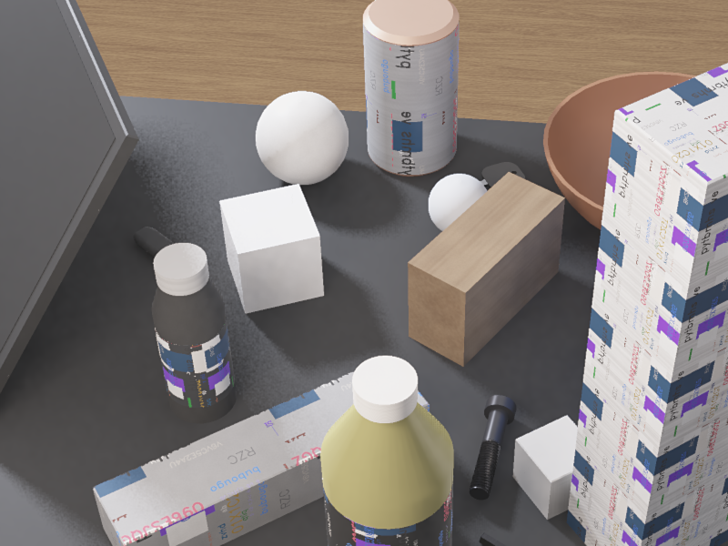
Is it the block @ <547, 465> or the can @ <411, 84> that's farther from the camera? the can
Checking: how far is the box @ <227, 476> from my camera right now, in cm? 77.3 cm
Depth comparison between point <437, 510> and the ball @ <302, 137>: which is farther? the ball @ <302, 137>
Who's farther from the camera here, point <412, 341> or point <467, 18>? point <467, 18>
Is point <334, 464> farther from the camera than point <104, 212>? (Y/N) N
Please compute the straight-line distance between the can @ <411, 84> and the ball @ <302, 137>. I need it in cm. 8.4 cm
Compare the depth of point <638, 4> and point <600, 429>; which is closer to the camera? point <600, 429>
